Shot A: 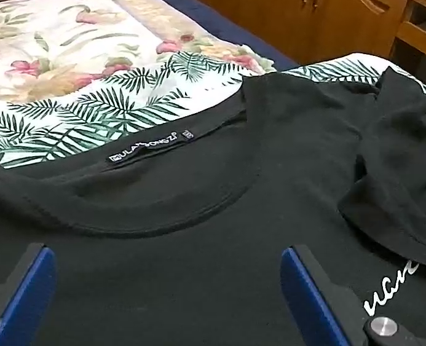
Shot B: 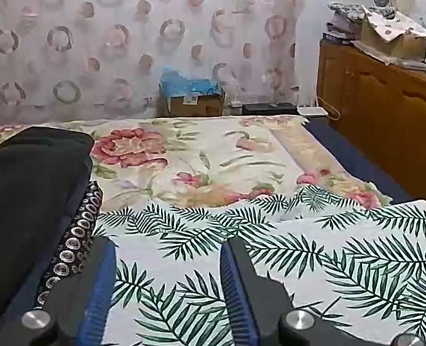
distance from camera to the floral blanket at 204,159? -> 1.270 m
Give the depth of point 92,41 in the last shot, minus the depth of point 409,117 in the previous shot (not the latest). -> 1.642 m
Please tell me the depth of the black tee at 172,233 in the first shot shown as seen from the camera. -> 0.195 m
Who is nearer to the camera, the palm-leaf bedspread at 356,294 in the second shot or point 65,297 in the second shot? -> point 65,297 in the second shot
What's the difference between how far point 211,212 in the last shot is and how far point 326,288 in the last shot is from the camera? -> 0.569 m
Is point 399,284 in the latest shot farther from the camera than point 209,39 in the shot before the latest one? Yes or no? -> no
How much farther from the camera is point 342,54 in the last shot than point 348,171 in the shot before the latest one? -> 1.831 m
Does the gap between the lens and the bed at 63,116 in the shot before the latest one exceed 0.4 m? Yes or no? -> yes
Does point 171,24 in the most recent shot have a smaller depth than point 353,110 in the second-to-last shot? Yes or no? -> no
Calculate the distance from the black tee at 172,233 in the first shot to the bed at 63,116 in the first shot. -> 0.526 m
